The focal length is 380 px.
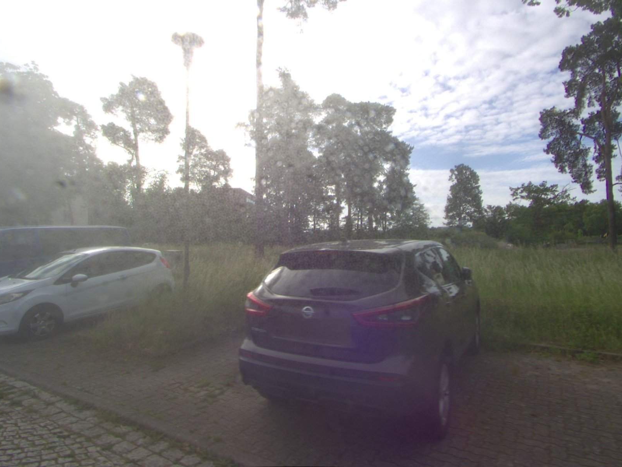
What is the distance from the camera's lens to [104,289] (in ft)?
23.7

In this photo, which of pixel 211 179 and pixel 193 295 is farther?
pixel 211 179

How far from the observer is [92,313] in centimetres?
701

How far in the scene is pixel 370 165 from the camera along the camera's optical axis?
162ft

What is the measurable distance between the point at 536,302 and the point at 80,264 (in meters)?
8.08

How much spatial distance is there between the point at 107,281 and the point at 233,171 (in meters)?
62.3

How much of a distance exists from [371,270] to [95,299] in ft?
19.9

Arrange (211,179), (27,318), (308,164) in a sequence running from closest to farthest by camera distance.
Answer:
(27,318) → (308,164) → (211,179)

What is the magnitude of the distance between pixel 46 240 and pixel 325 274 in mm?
7907

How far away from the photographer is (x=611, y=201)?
3571 cm

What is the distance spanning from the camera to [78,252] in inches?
287

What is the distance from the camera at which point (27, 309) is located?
602cm

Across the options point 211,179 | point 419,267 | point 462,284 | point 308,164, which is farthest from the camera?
point 211,179

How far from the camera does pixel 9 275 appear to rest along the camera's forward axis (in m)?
7.00

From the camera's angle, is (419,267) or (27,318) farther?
(27,318)

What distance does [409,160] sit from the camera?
46.5 metres

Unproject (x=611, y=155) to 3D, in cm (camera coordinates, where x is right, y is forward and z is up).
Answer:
(2746, 3629, 683)

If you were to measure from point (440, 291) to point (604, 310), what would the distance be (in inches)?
172

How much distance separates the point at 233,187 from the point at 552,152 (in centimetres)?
4492

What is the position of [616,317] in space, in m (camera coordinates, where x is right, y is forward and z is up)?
(4.47, 5.77, -1.18)

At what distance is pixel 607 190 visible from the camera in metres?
36.0

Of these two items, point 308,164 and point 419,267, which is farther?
point 308,164

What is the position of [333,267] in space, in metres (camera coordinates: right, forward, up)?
(0.19, 3.29, -0.28)
